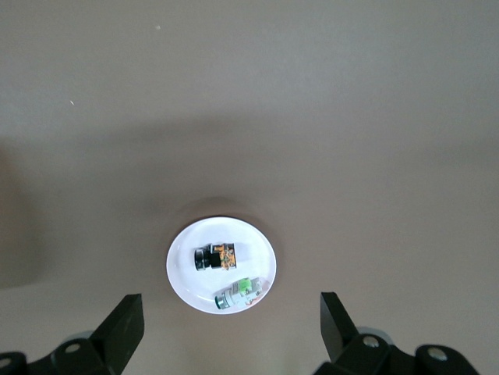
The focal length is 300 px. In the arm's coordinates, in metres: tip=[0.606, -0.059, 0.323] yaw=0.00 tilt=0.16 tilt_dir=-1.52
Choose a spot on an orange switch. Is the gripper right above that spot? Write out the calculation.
Orange switch: at (216, 258)
Going straight down, the gripper lands at: (240, 170)
Gap right in the picture ≈ -0.041 m
Gap up in the picture ≈ -0.137 m
Picture right, in the arm's axes = (cos(yaw), sin(yaw)) = (cos(0.00), sin(0.00)) = (1.000, 0.000)
Picture up, in the arm's axes = (-sin(yaw), cos(yaw)) = (0.000, 1.000)
Move = gap right · picture right + gap up · picture up = -0.041 · (1.000, 0.000) + (-0.137) · (0.000, 1.000) = (-0.041, -0.137) m
New position = tip + move = (0.606, -0.059) + (-0.041, -0.137) = (0.565, -0.196) m
Distance to move = √((-0.041)² + (-0.137)²) = 0.143 m
Lined up (within 0.02 m)? 0.143 ≥ 0.02, so no
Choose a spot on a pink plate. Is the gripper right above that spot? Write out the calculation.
Pink plate: at (180, 275)
Going straight down, the gripper lands at: (240, 170)
Gap right in the picture ≈ -0.107 m
Gap up in the picture ≈ -0.181 m
Picture right, in the arm's axes = (cos(yaw), sin(yaw)) = (cos(0.00), sin(0.00)) = (1.000, 0.000)
Picture up, in the arm's axes = (-sin(yaw), cos(yaw)) = (0.000, 1.000)
Move = gap right · picture right + gap up · picture up = -0.107 · (1.000, 0.000) + (-0.181) · (0.000, 1.000) = (-0.107, -0.181) m
New position = tip + move = (0.606, -0.059) + (-0.107, -0.181) = (0.499, -0.240) m
Distance to move = √((-0.107)² + (-0.181)²) = 0.210 m
Lined up (within 0.02 m)? 0.210 ≥ 0.02, so no
